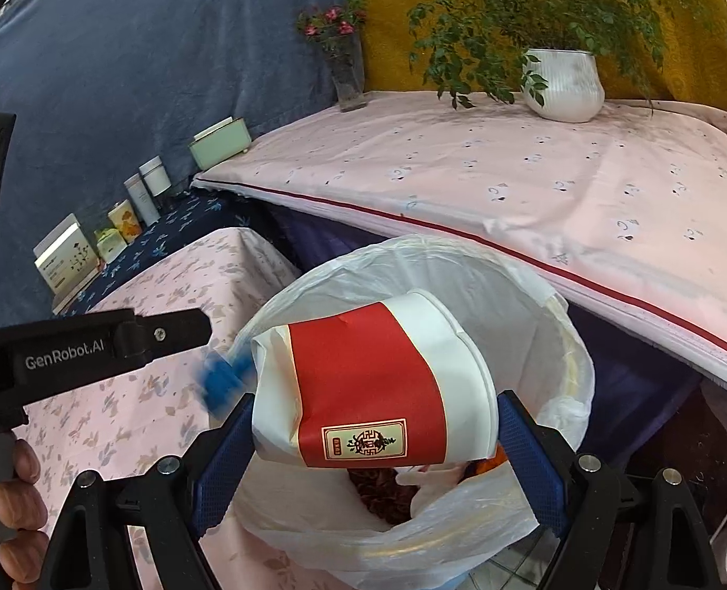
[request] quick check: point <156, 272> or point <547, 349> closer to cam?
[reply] point <547, 349>
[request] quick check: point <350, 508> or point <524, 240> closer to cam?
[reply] point <524, 240>
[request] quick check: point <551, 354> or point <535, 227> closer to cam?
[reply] point <551, 354>
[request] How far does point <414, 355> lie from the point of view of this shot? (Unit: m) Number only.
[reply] 0.119
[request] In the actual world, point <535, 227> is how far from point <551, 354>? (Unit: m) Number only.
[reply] 0.096
